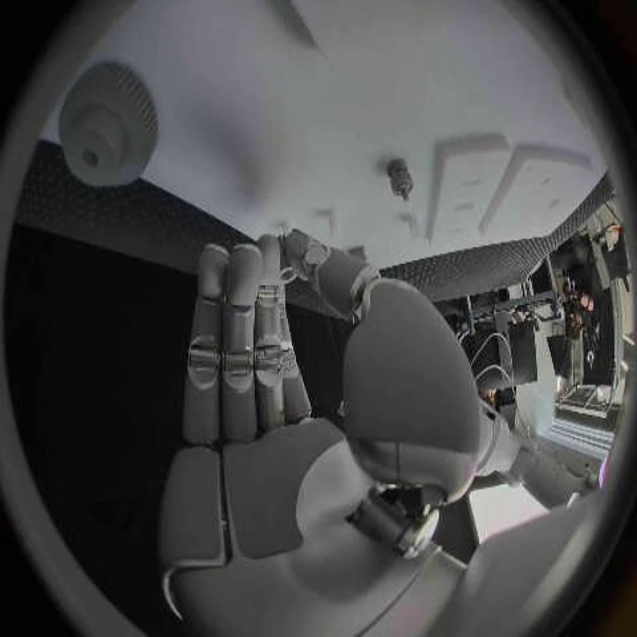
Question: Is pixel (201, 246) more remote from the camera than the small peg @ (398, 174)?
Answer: Yes

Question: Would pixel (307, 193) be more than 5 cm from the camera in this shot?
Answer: Yes

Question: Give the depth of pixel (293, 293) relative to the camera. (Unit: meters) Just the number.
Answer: 0.356

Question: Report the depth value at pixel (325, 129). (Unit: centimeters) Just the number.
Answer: 7.4

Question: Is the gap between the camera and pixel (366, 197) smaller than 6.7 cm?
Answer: No

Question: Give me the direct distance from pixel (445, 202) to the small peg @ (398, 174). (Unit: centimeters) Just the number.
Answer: 5.6

